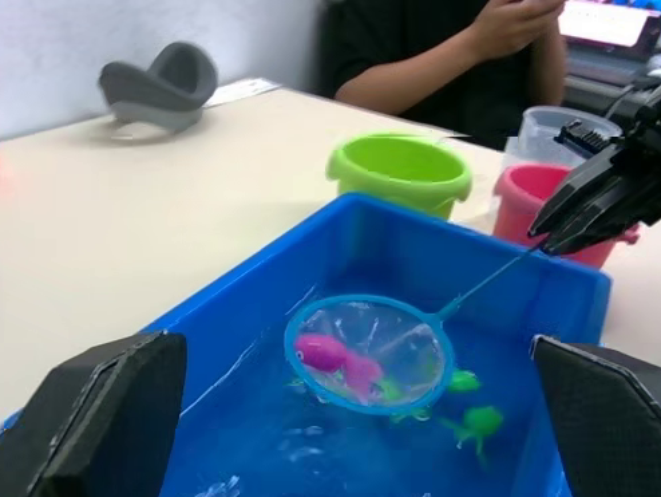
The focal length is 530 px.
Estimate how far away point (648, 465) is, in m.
0.067
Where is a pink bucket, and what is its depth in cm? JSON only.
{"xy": [523, 206], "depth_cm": 42.6}
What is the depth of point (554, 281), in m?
0.336
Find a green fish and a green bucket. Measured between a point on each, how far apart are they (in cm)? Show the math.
Green fish: at (482, 422), depth: about 29.5 cm
Green bucket: at (419, 186), depth: about 40.4 cm
Gap across the image: about 15.8 cm
Depth gap = 40.4 - 29.5 = 10.9 cm
Distance = sqrt(gap across the image^2 + depth gap^2) = sqrt(15.8^2 + 10.9^2) = 19.2 cm
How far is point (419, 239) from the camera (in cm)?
39.0
